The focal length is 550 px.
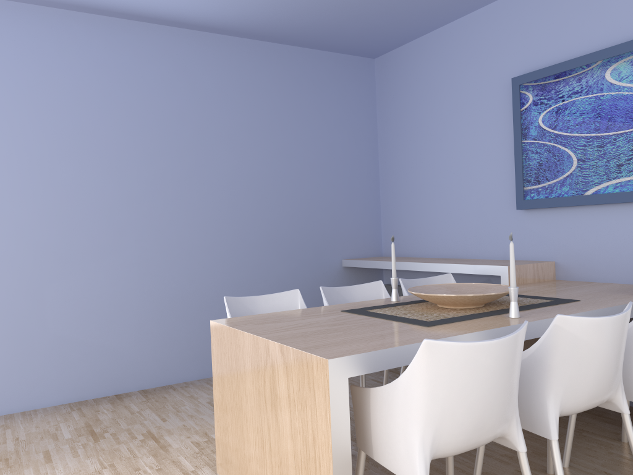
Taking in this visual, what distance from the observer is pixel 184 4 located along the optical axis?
148 inches

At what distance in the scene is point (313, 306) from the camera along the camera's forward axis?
4.76 m

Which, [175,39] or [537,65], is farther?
[175,39]

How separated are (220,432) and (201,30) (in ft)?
10.2

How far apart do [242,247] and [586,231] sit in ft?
8.19

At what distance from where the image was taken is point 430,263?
3950mm

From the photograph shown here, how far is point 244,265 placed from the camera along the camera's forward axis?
443 cm

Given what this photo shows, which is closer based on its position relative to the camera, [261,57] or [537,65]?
[537,65]

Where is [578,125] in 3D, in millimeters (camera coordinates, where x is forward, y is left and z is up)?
(3354, -1602, 683)

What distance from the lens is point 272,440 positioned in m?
1.99

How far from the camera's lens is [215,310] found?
4.30 metres

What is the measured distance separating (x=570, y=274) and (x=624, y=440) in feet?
3.68

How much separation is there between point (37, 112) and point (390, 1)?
8.33 feet

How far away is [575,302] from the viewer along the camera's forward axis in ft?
8.49

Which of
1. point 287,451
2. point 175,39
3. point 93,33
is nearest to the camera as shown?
point 287,451

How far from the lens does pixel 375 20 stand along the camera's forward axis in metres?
4.19

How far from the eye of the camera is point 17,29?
362 cm

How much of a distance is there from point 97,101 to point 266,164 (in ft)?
4.46

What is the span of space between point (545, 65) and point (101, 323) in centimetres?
349

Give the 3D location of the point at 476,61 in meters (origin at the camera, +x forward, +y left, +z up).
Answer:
(4.10, -1.20, 1.32)

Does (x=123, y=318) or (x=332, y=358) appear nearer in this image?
(x=332, y=358)

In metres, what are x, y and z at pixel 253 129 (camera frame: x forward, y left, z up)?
(4.49, 0.51, 0.88)

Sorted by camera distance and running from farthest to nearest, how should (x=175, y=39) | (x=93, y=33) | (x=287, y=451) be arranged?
(x=175, y=39)
(x=93, y=33)
(x=287, y=451)
